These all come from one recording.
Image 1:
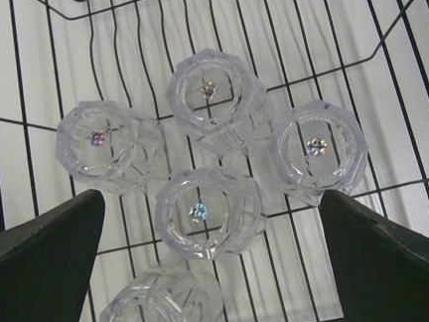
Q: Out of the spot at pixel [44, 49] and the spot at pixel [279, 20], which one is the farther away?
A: That's the spot at pixel [44, 49].
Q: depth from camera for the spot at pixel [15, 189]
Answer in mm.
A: Approximately 438 millimeters.
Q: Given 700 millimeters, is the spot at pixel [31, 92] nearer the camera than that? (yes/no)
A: Yes.
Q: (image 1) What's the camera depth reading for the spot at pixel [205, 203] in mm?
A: I'd say 280 millimeters.
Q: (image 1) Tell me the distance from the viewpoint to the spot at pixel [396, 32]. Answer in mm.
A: About 360 millimeters.
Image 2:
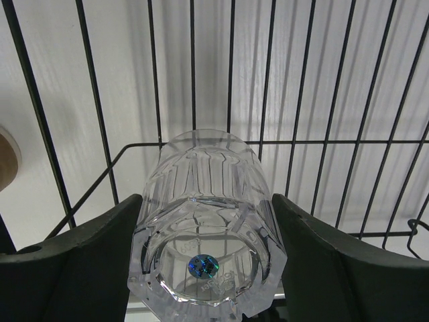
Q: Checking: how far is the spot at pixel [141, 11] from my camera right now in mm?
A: Depth: 181 millimeters.
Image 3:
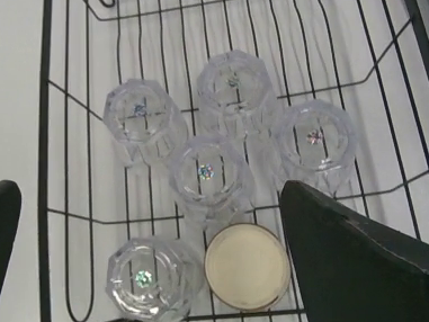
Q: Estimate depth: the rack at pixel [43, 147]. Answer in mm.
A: I'd say 357 millimeters.
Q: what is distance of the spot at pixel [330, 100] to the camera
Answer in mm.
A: The spot at pixel [330, 100] sits about 492 millimeters away.
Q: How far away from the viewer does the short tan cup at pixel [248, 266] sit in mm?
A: It's about 355 millimeters away.
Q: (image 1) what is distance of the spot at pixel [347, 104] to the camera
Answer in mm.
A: 365 millimeters or so.
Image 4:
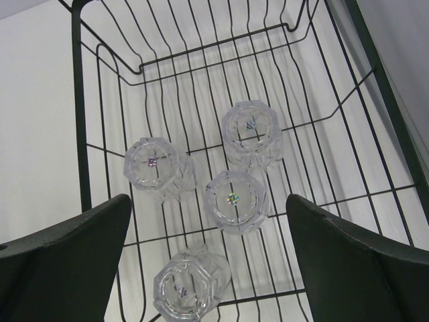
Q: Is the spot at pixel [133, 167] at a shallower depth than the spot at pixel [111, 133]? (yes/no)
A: Yes.
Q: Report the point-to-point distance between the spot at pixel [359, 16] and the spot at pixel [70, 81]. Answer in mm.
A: I get 469 millimeters.
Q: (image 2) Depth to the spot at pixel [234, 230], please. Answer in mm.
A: It's roughly 105 millimeters from the lens.
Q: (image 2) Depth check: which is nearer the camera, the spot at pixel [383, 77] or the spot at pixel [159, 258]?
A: It's the spot at pixel [159, 258].
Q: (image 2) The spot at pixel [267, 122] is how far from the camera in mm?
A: Maybe 222 millimeters.
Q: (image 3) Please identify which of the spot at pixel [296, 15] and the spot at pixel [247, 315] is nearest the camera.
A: Closer: the spot at pixel [247, 315]
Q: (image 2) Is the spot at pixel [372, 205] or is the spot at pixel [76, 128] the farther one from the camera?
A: Probably the spot at pixel [372, 205].
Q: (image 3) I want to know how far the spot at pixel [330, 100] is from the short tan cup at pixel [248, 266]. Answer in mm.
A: They're about 225 millimeters apart.
